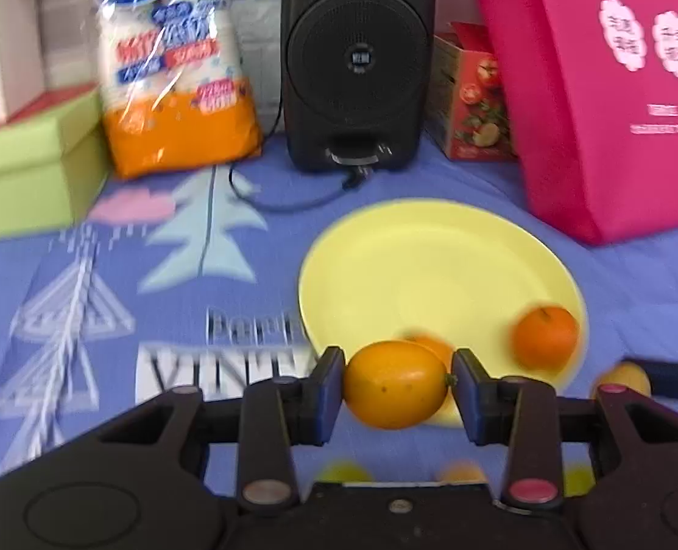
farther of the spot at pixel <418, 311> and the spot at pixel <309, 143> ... the spot at pixel <309, 143>
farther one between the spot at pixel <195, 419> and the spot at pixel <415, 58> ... the spot at pixel <415, 58>
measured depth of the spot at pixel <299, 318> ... 28.5 cm
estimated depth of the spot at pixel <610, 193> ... 31.1 cm
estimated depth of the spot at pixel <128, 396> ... 23.0 cm
